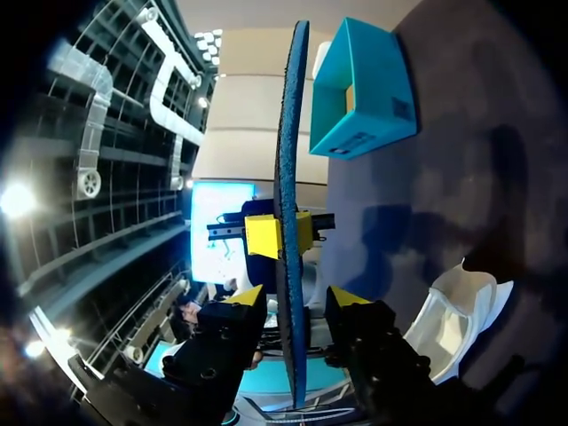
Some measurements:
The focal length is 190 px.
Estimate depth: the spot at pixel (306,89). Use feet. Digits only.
6.4
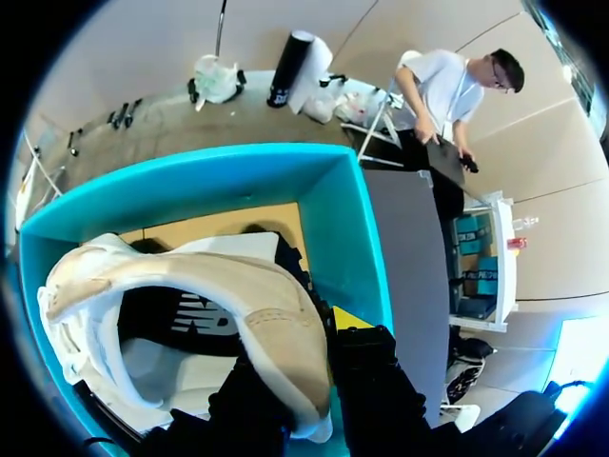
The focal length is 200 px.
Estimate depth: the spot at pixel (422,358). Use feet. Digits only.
1.1
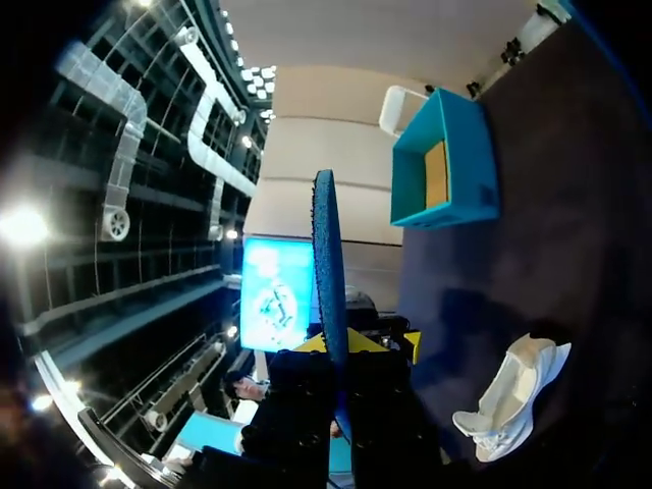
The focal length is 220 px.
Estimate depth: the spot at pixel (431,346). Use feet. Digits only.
2.0
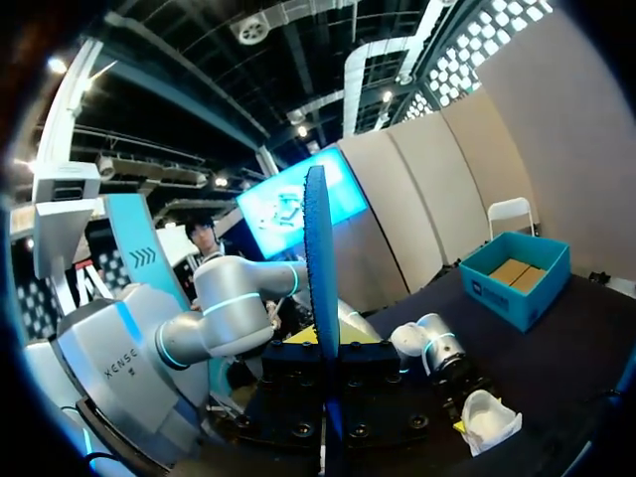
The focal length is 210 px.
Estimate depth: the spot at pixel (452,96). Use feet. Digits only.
10.9
